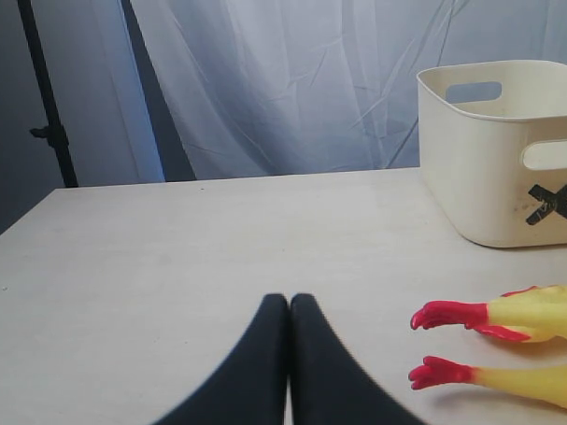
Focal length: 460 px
how far ahead along the gripper direction is the rubber chicken at x=532, y=315
Use inches. around 8.0 inches
The rubber chicken at x=532, y=315, left of the hand or right of it? right
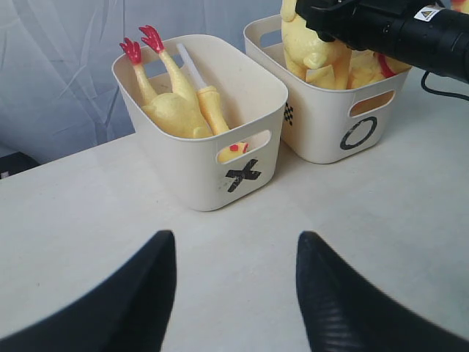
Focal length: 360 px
how far ahead along the gripper direction is the rubber chicken at x=306, y=53
Use inches. around 14.9 inches
The rubber chicken at x=306, y=53, left of the hand or right of it? right
